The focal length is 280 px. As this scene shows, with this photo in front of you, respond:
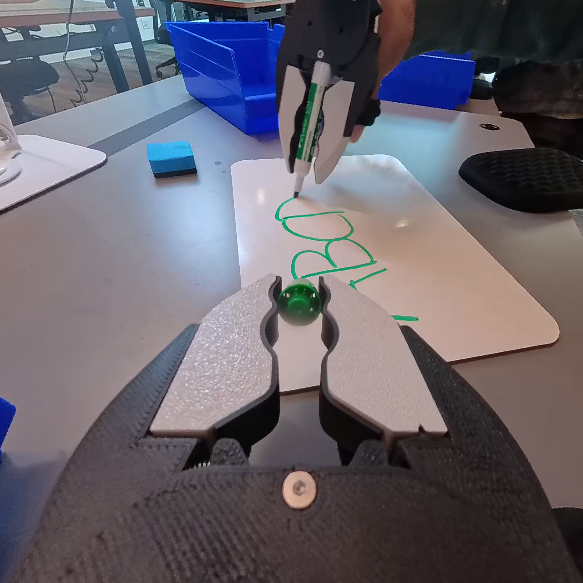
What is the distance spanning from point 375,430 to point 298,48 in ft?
1.01

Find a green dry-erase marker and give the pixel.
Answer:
[310, 121]

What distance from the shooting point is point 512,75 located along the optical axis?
756 millimetres

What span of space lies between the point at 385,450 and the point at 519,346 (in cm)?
19.3

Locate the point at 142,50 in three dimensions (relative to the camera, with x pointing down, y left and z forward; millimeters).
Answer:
(-574, 352, 699)

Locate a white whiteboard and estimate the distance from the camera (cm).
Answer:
(437, 270), 24.3 cm

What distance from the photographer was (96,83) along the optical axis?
321.5 centimetres

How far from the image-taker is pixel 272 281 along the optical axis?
4.67 inches

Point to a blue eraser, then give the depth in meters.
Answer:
(171, 158), 0.339 meters

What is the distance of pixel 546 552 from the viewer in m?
0.04

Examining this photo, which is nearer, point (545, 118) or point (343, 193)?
point (343, 193)

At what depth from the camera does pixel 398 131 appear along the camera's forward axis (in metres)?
0.48

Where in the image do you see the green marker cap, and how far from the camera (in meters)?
(299, 306), 0.113 meters

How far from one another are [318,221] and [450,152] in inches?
11.26

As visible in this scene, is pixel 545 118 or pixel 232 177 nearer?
pixel 232 177

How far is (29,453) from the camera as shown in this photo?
0.479 ft

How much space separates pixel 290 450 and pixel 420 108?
0.68 metres

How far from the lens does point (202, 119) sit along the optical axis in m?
0.49

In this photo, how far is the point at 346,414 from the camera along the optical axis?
67 millimetres

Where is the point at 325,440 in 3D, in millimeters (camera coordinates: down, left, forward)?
(81, -19, 151)

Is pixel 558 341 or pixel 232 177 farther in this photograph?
pixel 232 177
